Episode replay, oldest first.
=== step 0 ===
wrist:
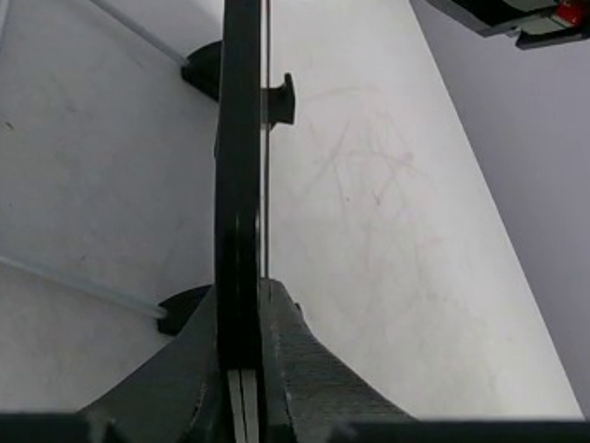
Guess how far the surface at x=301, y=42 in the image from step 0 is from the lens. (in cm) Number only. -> 51.2
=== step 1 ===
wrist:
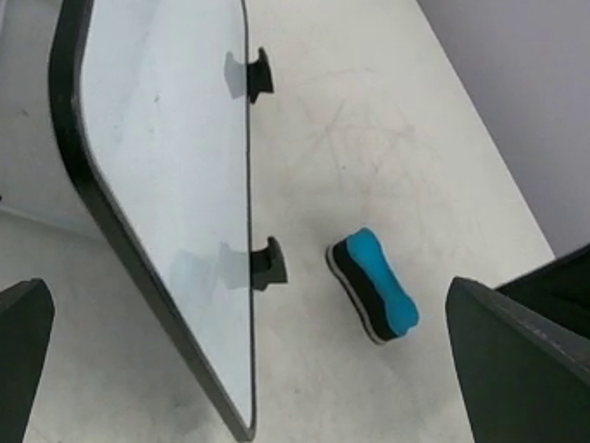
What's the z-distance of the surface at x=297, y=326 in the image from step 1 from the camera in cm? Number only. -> 38.4
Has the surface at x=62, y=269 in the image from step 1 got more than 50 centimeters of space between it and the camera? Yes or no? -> no
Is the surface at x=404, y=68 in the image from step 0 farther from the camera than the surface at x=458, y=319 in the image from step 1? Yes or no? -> yes
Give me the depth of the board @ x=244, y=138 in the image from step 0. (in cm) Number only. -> 9.6
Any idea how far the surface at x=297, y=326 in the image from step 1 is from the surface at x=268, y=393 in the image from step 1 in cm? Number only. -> 5.3
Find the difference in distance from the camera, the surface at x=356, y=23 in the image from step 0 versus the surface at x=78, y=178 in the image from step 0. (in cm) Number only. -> 35.1
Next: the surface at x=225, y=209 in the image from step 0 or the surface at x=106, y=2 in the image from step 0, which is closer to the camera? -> surface at x=225, y=209 in the image from step 0
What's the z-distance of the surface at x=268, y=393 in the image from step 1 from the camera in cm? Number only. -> 34.2
